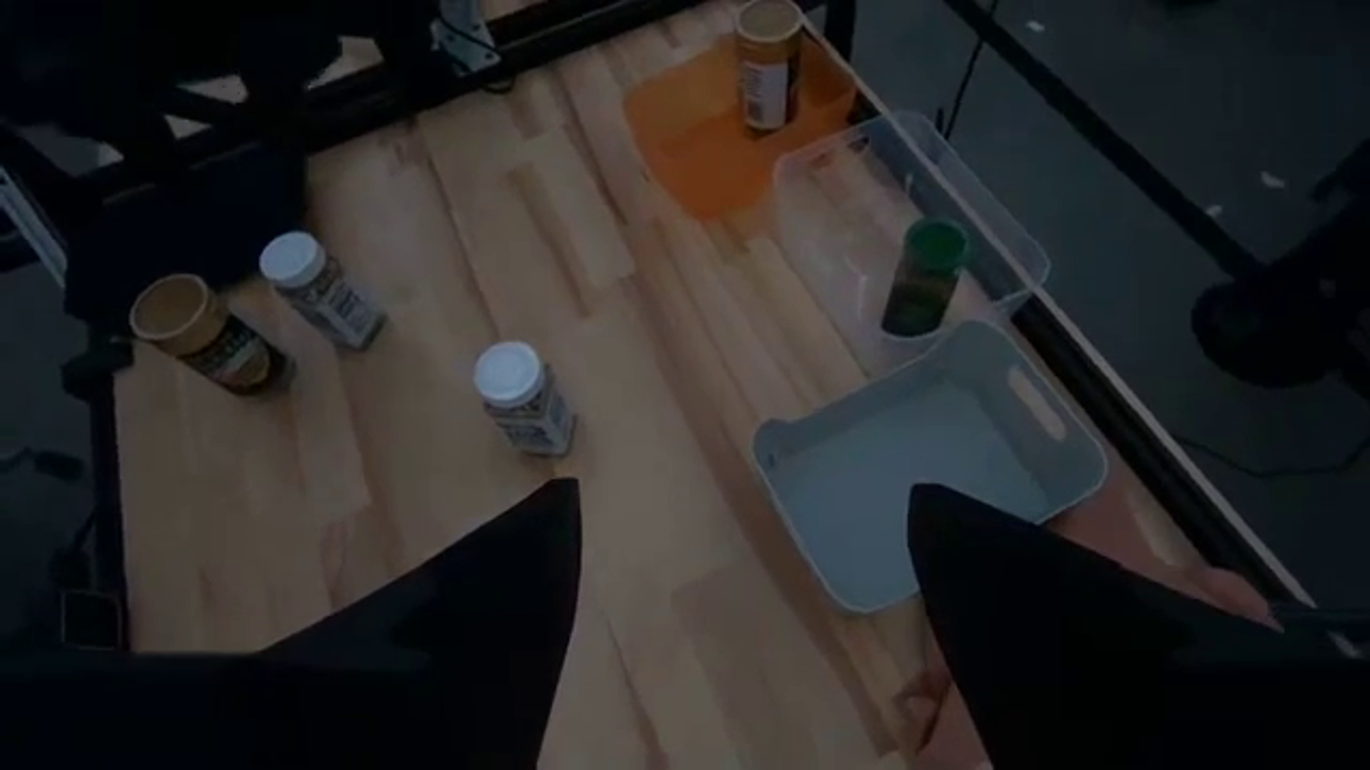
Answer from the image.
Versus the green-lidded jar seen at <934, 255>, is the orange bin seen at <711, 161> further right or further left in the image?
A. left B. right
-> A. left
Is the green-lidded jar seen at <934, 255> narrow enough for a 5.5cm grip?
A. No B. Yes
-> B. Yes
